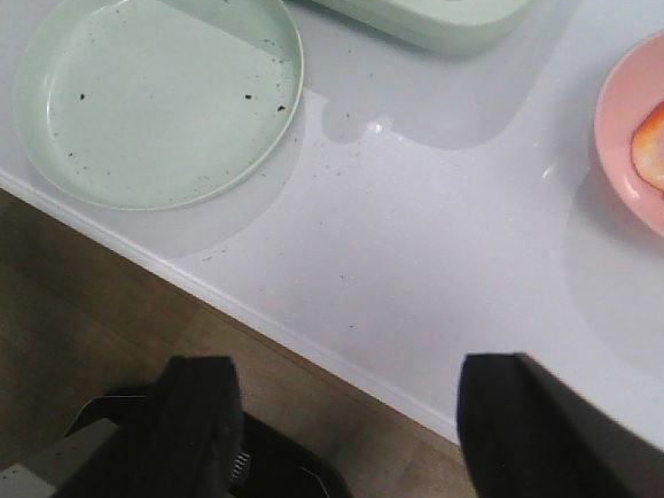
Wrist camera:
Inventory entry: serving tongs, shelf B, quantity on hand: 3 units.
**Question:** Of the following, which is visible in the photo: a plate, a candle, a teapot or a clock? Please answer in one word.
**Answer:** Plate

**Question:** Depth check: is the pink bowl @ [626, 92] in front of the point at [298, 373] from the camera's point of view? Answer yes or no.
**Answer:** yes

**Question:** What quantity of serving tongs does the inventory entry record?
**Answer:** 3 units

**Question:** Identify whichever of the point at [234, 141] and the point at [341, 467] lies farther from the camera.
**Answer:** point at [341, 467]

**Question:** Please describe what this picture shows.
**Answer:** The picture shows a white tabletop seen from above, with pale green and pink dishware on it, a brown floor beyond its edge, and two dark gripper fingers at the bottom.

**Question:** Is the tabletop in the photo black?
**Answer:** No, it is white.

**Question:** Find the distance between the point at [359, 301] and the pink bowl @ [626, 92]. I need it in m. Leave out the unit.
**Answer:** 0.188

